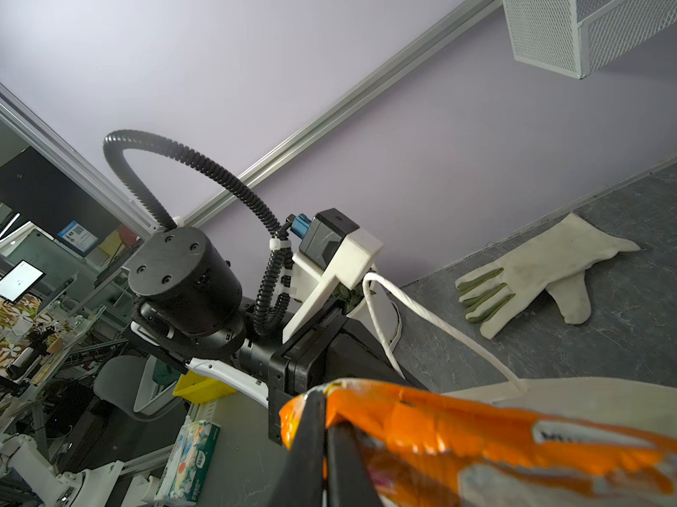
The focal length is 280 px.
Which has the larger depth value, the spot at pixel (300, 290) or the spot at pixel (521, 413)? the spot at pixel (300, 290)
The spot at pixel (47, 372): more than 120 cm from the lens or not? yes
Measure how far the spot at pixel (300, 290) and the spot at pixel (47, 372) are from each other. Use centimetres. about 331.0 cm
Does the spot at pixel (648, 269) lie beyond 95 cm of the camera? no
